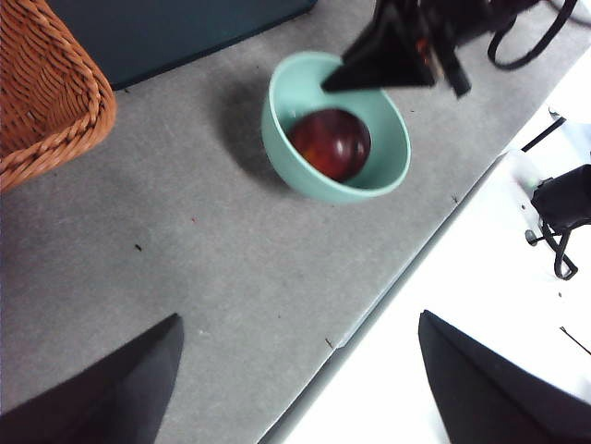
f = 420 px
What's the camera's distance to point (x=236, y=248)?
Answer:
32.0 cm.
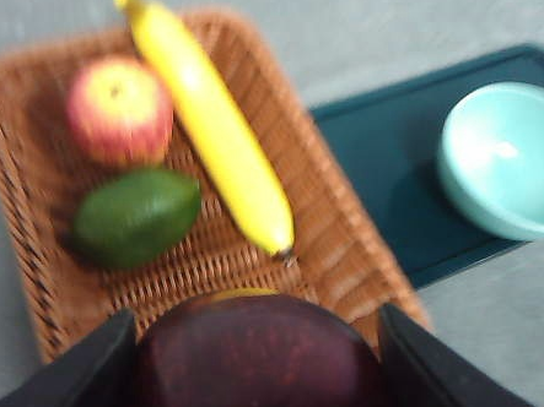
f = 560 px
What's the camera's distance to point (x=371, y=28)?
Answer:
50.5 cm.
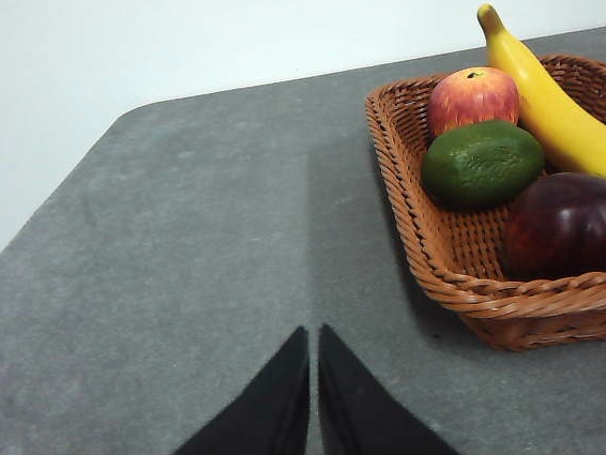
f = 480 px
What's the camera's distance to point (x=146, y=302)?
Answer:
33.3 cm.
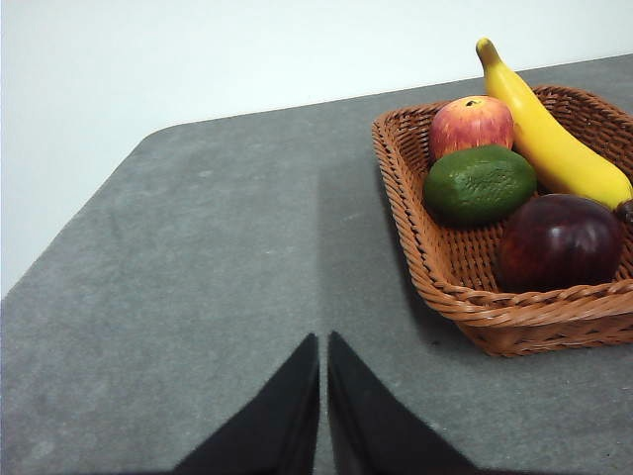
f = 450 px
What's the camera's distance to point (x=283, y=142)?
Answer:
59.2 cm.
